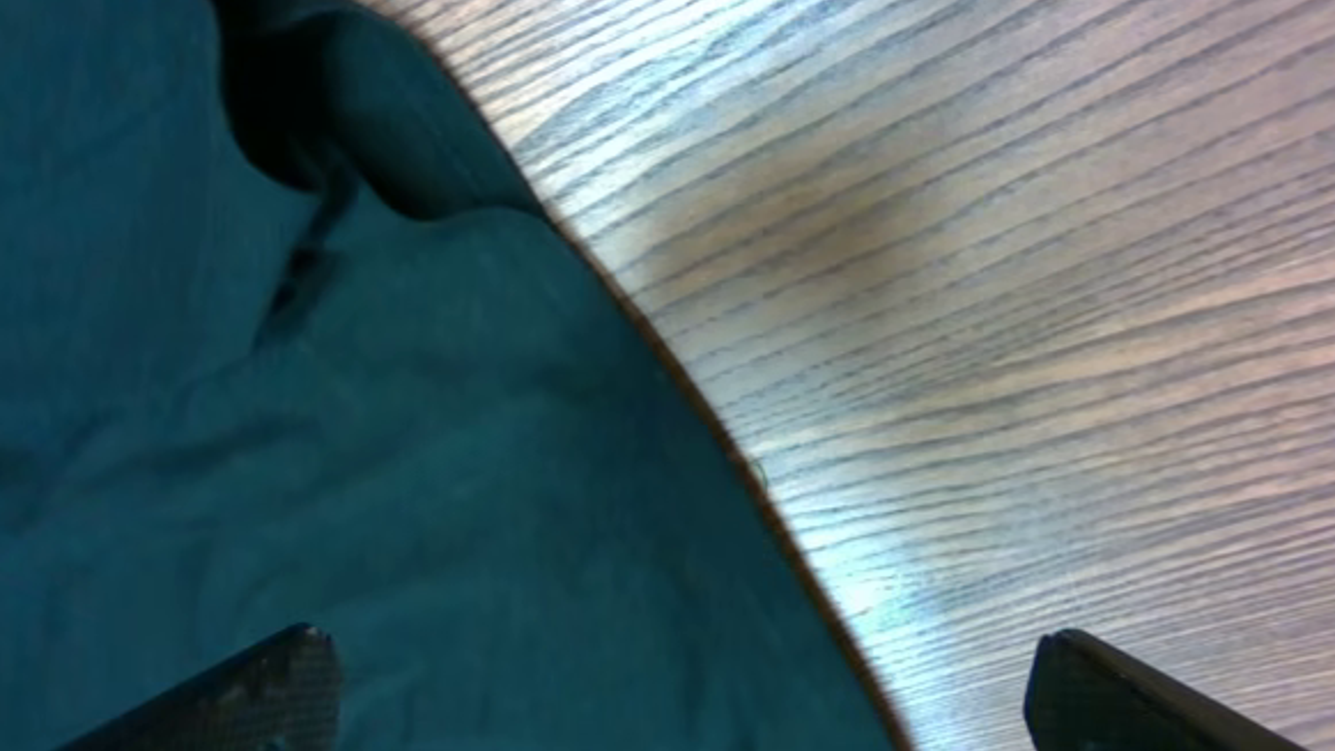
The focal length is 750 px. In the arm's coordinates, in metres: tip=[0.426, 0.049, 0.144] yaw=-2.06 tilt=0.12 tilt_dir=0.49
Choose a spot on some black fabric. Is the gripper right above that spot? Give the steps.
Black fabric: pixel (325, 416)
Going straight down, the gripper lands at: (733, 336)
Error right in the picture ~ -0.143 m
Error up in the picture ~ -0.033 m
Picture right, in the arm's axes = (cos(yaw), sin(yaw)) = (cos(-2.06), sin(-2.06)) = (-0.470, -0.883)
Picture up, in the arm's axes = (-sin(yaw), cos(yaw)) = (0.883, -0.470)
Move = error right * picture right + error up * picture up = -0.143 * (-0.470, -0.883) + (-0.033) * (0.883, -0.470) = (0.038, 0.142) m
Goal = tip + move = (0.426, 0.049) + (0.038, 0.142) = (0.464, 0.191) m
Length of the move = sqrt(0.038**2 + 0.142**2) = 0.147 m
Lined up (within 0.02 m)? 0.147 >= 0.02, so no
